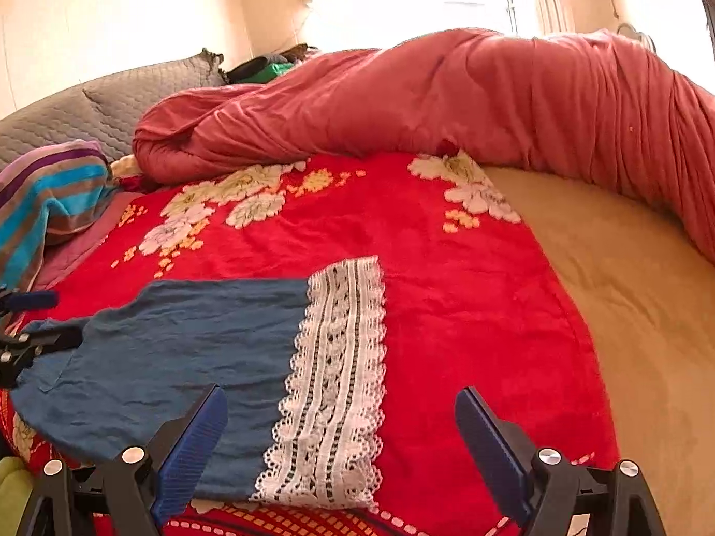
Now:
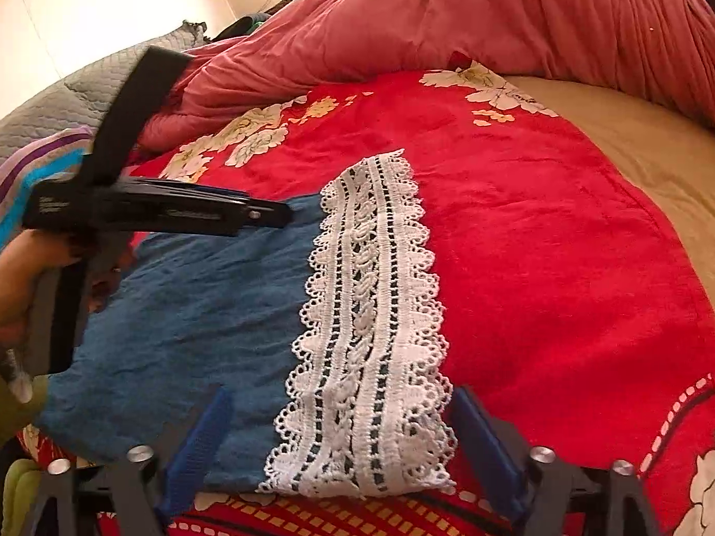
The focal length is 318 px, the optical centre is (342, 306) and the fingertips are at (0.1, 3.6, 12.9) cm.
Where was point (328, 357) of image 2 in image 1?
[303, 417]
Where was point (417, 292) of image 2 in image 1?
[368, 380]
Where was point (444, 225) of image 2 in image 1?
[399, 326]
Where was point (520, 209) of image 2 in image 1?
[459, 319]
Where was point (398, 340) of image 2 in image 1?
[350, 412]
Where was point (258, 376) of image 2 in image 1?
[252, 423]
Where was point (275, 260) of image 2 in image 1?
[268, 335]
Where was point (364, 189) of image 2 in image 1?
[342, 289]
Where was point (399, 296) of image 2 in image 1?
[355, 381]
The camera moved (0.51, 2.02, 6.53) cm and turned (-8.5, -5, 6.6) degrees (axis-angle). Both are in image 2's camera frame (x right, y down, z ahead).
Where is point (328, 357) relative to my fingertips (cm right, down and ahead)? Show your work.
Match in image 1: (303, 417)
Lens distortion: too large to triangulate
Depth ≈ 13.7 cm
Right of the camera = (x - centre x) × depth / focal length = (328 - 342) × 13.7 / 318 = -0.6 cm
Down from the camera = (y - centre y) × depth / focal length = (357 - 306) × 13.7 / 318 = 2.2 cm
Offset = (right, down, depth) - fingertips = (-0.6, 2.2, 13.7) - (0.1, 3.6, 12.9) = (-0.7, -1.4, 0.8) cm
Would the fingertips close on that exact spot? maybe
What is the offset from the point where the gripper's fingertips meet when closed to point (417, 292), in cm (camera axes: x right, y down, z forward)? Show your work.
Match in image 1: (368, 380)
Lens distortion: too large to triangulate
Depth ≈ 13.2 cm
Right of the camera = (x - centre x) × depth / focal length = (417 - 342) × 13.2 / 318 = 3.1 cm
Down from the camera = (y - centre y) × depth / focal length = (292 - 306) × 13.2 / 318 = -0.6 cm
Offset = (right, down, depth) - fingertips = (3.1, -0.6, 13.2) - (0.1, 3.6, 12.9) = (3.0, -4.2, 0.3) cm
Would the fingertips close on that exact spot? no
